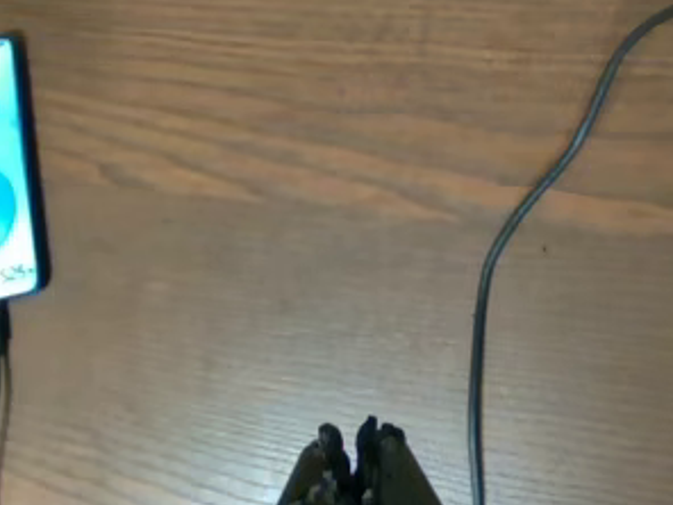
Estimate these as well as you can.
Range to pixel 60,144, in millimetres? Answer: 435 mm
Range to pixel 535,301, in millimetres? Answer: 361 mm
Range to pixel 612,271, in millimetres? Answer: 353 mm
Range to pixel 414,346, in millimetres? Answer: 374 mm
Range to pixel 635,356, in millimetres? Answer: 348 mm
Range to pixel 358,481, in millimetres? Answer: 85 mm
